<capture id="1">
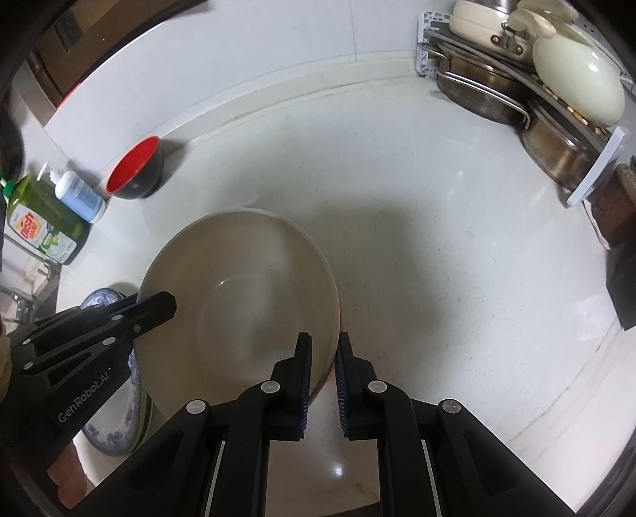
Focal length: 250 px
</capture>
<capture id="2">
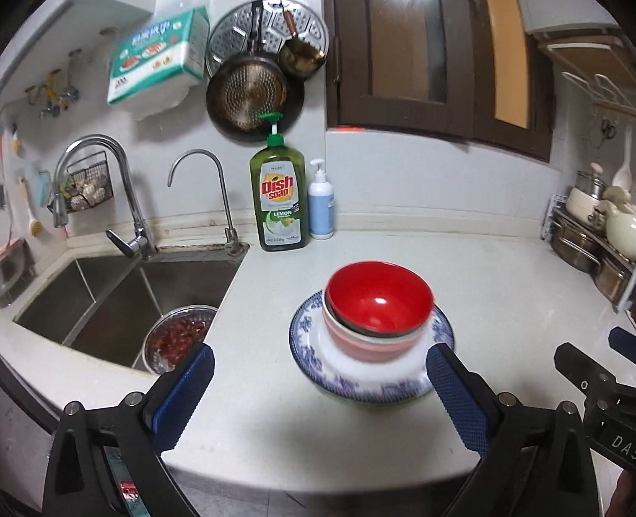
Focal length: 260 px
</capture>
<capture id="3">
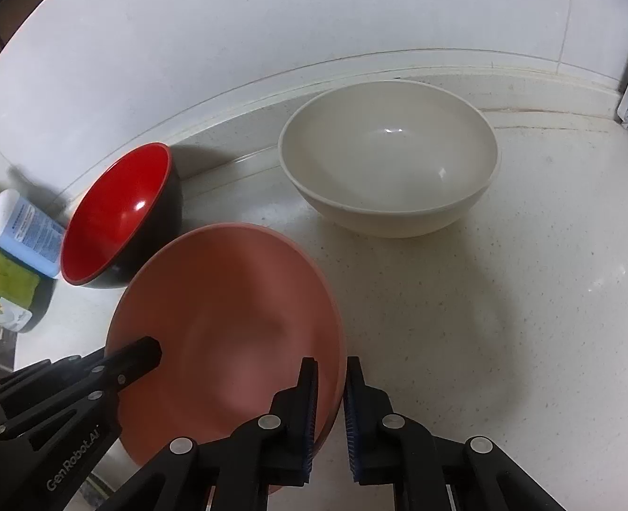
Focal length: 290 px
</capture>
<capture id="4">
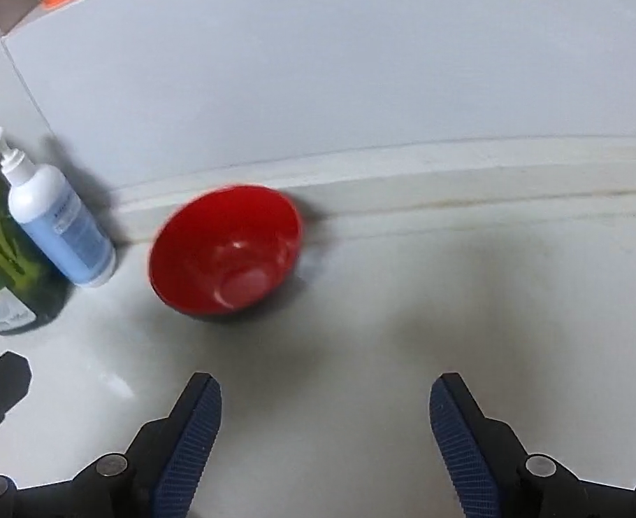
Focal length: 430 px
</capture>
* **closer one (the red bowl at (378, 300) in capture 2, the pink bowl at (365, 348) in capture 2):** the pink bowl
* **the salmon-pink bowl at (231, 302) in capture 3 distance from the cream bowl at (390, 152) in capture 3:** 6 inches
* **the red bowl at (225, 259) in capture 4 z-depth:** 14 inches
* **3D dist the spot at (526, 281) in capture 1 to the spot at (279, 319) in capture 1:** 9 inches
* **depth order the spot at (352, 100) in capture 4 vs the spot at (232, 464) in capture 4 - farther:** the spot at (352, 100) in capture 4
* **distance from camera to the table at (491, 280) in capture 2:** 17 inches
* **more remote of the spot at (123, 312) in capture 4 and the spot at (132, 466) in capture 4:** the spot at (123, 312) in capture 4
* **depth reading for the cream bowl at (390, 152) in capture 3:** 8 inches
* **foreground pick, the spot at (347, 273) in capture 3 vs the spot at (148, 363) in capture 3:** the spot at (148, 363) in capture 3
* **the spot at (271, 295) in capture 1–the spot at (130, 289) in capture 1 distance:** 10 inches
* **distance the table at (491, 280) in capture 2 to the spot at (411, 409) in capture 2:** 14 inches
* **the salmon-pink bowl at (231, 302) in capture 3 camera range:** 6 inches
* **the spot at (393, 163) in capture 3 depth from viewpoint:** 8 inches
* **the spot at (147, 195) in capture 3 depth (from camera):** 8 inches
